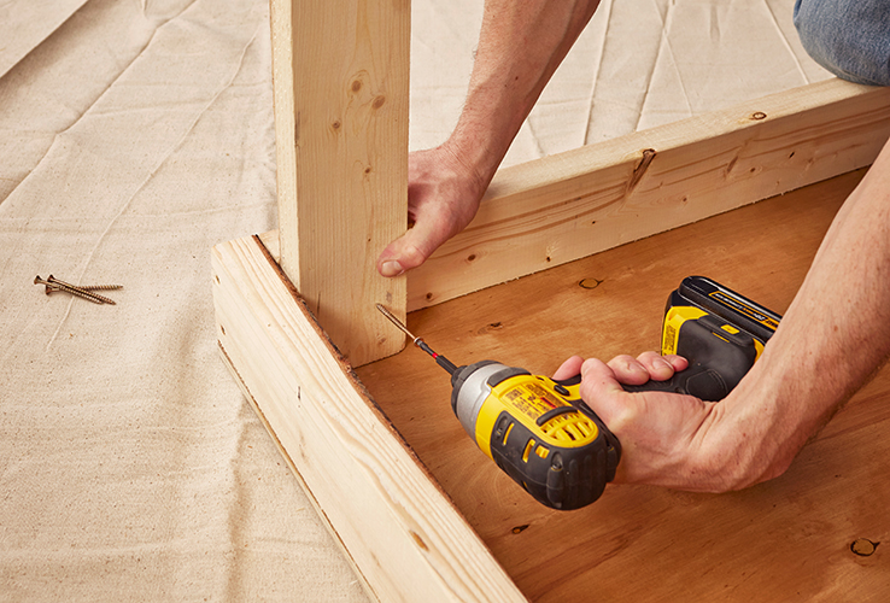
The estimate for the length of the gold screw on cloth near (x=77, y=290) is 7 centimeters.
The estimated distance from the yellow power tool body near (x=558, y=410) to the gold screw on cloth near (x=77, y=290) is 43 centimeters.
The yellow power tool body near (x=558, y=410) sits 67 centimeters from the camera.
